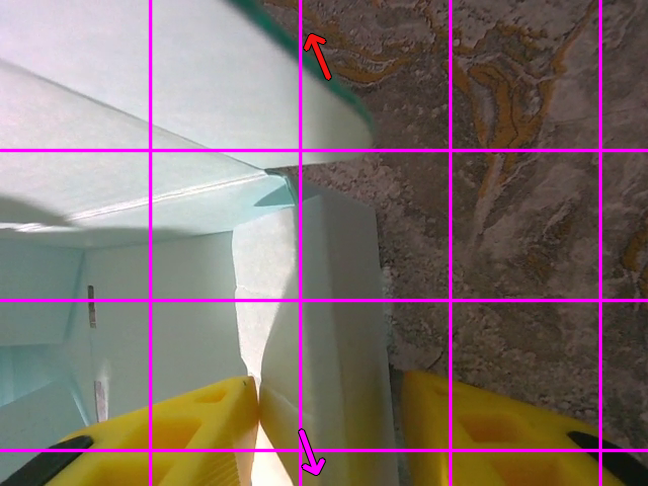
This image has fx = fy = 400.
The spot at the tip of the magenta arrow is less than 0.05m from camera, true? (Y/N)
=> N
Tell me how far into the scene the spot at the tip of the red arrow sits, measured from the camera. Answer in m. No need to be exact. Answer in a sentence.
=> That's 0.12m.
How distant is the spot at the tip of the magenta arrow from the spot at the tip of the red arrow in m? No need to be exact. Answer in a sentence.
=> The distance is about 0.12m.
